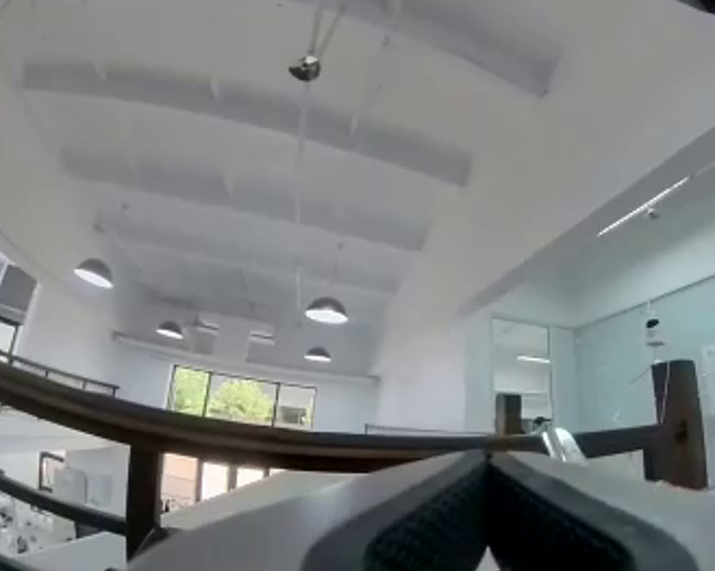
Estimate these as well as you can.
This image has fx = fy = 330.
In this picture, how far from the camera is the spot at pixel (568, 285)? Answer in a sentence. The spot at pixel (568, 285) is at a depth of 385 cm.
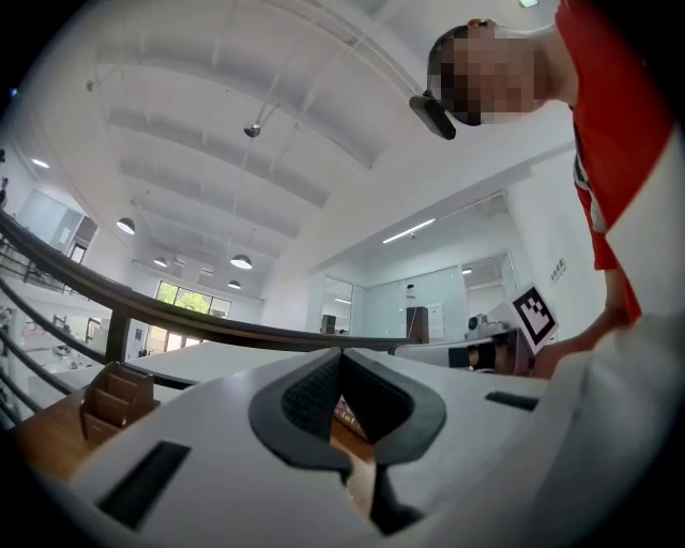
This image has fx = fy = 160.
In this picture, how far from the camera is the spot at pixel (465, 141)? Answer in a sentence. The spot at pixel (465, 141) is at a depth of 113 cm.
